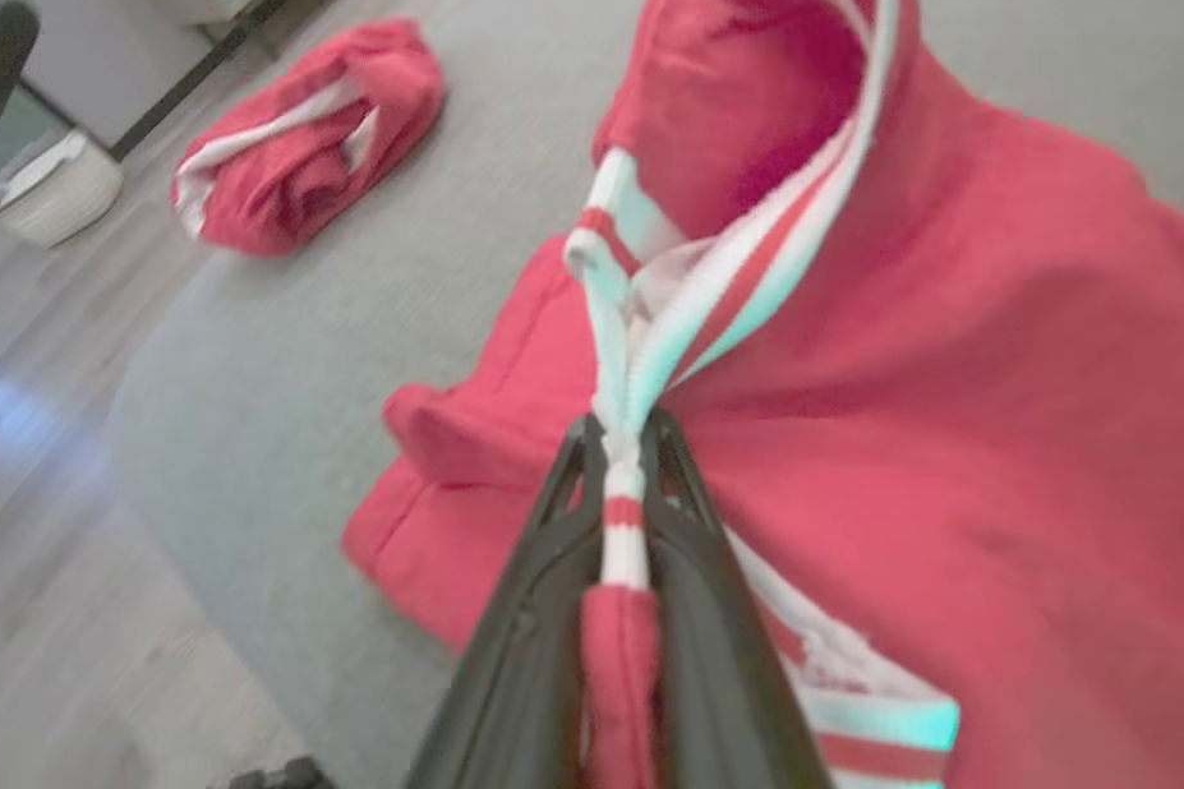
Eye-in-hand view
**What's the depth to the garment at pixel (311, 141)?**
About 33.2 centimeters

